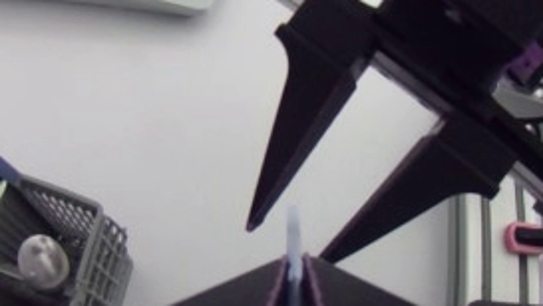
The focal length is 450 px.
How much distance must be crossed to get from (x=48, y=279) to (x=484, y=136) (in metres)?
0.23

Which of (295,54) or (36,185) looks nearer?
(295,54)

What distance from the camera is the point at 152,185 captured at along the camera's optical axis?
0.40 metres

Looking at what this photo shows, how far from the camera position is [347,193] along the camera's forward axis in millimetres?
410

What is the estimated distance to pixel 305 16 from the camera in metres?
0.16

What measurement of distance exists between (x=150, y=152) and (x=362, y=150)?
8.05 inches

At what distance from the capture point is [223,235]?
0.38 metres

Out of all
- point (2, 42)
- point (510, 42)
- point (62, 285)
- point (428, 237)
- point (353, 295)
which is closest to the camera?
point (353, 295)

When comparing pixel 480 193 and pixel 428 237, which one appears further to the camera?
pixel 428 237

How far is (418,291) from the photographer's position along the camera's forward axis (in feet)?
1.22

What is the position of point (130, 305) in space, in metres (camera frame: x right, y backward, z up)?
(-0.118, -0.345, -0.124)

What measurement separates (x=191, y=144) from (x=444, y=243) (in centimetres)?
25.6

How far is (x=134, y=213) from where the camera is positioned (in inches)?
15.07

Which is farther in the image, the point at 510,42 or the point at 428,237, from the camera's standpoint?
the point at 428,237

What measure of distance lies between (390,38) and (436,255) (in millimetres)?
293

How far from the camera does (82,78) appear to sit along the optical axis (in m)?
0.45

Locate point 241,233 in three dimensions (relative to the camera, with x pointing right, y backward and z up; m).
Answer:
(-0.026, -0.384, -0.069)

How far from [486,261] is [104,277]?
30.8 cm

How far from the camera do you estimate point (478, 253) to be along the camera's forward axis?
0.35 meters

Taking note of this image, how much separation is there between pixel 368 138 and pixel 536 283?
21.5cm

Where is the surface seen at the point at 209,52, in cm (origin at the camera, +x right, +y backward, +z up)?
(-6.7, -47.5, 10.8)

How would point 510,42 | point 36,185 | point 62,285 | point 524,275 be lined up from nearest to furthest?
point 510,42
point 62,285
point 36,185
point 524,275

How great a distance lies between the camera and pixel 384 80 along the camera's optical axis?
1.573ft
